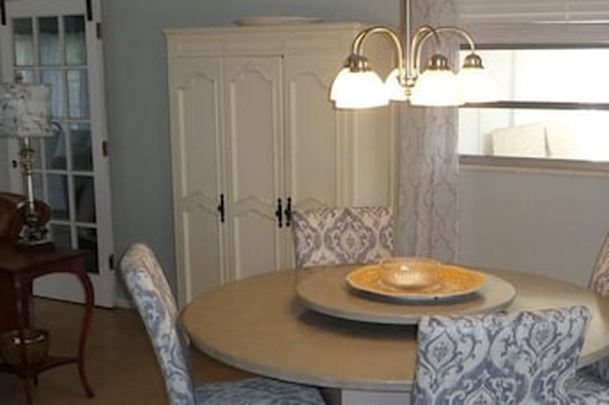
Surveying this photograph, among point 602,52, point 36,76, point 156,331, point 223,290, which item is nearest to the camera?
point 156,331

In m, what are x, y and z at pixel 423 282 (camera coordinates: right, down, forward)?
(0.41, 0.27, 2.86)

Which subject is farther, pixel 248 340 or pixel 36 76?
pixel 36 76

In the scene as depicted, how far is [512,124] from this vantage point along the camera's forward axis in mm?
4253

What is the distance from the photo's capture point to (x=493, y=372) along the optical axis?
6.44 feet

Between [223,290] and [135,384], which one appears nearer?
[223,290]

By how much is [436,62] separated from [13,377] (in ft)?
10.1

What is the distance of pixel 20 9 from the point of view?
19.2ft

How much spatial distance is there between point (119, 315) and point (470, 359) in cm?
396

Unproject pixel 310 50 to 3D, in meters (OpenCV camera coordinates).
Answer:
(0.04, -0.75, 4.27)

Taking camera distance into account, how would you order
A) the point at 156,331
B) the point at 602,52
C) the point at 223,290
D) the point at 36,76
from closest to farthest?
1. the point at 156,331
2. the point at 223,290
3. the point at 602,52
4. the point at 36,76

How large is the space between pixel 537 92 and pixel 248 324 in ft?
7.20

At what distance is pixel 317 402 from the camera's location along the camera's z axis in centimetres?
267

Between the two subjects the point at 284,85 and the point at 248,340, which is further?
the point at 284,85

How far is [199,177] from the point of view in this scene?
4.78 meters

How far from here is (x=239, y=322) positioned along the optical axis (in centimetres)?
271

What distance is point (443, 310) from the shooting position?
8.58 ft

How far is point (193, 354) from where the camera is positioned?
4.77 meters

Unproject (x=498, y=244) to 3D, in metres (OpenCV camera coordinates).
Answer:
(0.98, 0.21, 4.22)

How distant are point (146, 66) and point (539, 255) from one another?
8.90 feet

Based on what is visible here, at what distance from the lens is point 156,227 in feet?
18.2

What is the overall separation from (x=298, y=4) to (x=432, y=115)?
1.12 meters

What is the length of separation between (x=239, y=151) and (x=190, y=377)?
7.10 feet
